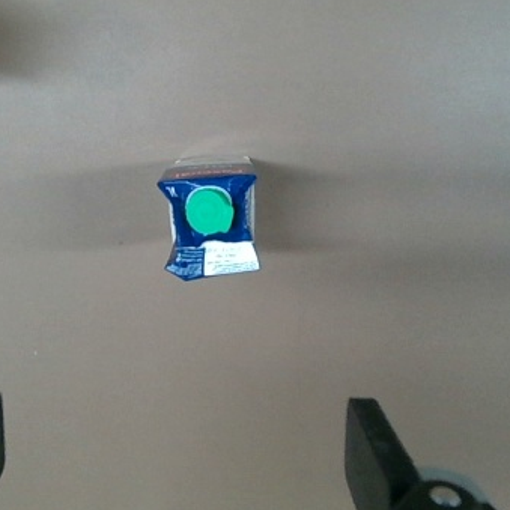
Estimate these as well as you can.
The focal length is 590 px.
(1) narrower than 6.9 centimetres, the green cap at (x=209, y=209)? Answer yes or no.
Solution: Yes
